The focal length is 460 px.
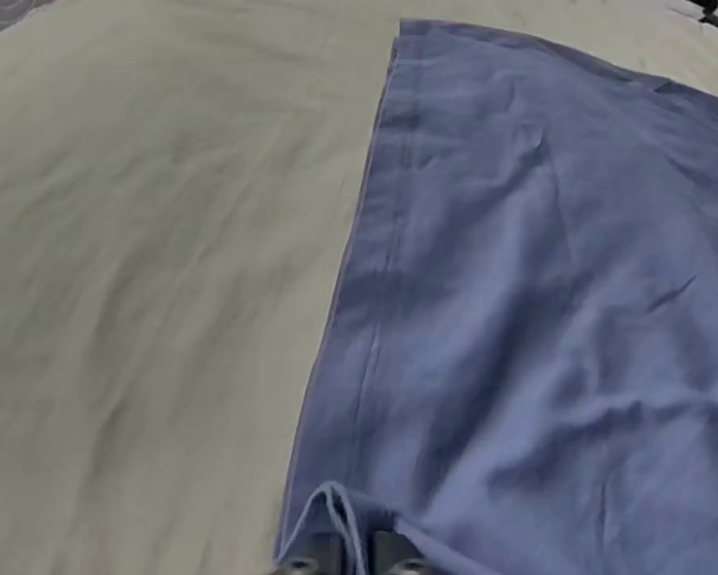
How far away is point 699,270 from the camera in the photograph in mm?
181

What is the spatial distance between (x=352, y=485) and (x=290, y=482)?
0.019 m

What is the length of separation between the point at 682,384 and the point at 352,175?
172mm

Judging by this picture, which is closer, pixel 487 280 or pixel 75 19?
pixel 487 280

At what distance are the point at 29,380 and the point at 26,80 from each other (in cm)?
38.4

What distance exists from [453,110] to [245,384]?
0.209 metres

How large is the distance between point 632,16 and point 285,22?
1.916ft

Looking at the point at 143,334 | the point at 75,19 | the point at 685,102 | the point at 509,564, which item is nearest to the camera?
the point at 509,564

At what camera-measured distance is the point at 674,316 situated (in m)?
0.164

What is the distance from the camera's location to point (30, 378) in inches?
5.63

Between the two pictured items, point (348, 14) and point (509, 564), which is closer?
point (509, 564)

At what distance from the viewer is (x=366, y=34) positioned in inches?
14.51

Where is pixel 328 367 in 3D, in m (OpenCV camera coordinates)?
(-0.010, 0.026, 0.148)

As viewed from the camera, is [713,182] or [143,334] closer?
[143,334]

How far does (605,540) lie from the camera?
0.105m

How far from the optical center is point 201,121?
0.262 m

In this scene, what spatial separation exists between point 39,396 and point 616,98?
1.313 ft

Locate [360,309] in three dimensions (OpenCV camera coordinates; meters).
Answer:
(0.000, 0.008, 0.165)

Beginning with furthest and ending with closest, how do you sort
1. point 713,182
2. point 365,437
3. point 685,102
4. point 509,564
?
point 685,102, point 713,182, point 365,437, point 509,564

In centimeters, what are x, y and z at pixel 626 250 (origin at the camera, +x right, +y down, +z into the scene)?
(12.4, -2.0, 19.0)

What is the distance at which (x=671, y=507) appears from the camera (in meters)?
0.108

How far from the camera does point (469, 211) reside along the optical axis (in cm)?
20.2

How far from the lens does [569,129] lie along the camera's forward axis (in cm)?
25.7
